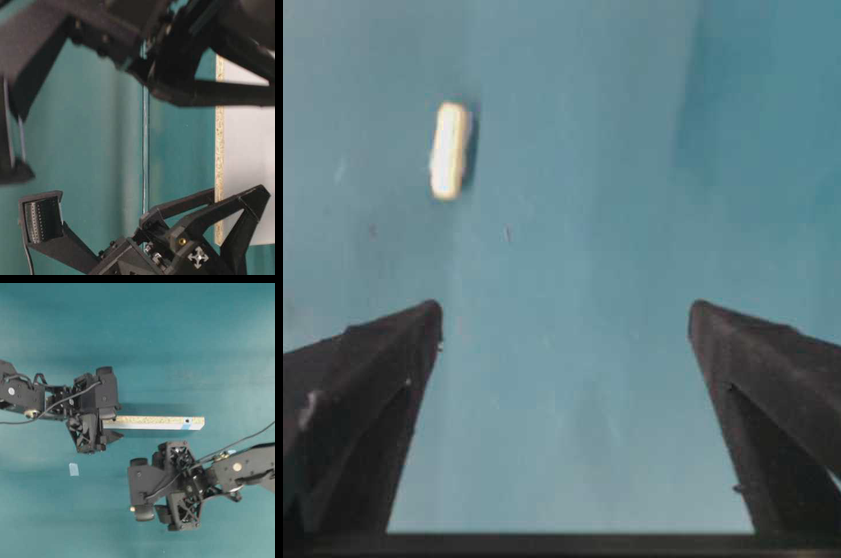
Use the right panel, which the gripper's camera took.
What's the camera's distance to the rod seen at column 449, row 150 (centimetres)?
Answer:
22.1 centimetres.
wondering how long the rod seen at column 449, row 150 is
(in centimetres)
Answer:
2.8 centimetres.
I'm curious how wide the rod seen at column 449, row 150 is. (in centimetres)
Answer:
1.1 centimetres.
